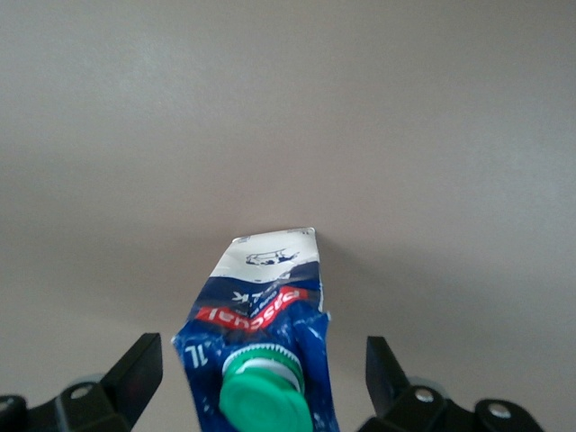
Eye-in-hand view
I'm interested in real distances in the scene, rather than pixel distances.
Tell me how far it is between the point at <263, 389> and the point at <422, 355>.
Approximately 258 mm.
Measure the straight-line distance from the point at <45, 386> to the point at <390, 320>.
Close to 344 mm.
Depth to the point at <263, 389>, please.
The point at <263, 389> sits about 122 mm away.
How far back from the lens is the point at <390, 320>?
326 mm.
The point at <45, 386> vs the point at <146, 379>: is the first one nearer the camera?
no
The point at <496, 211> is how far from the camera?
Roughly 309 mm from the viewpoint.
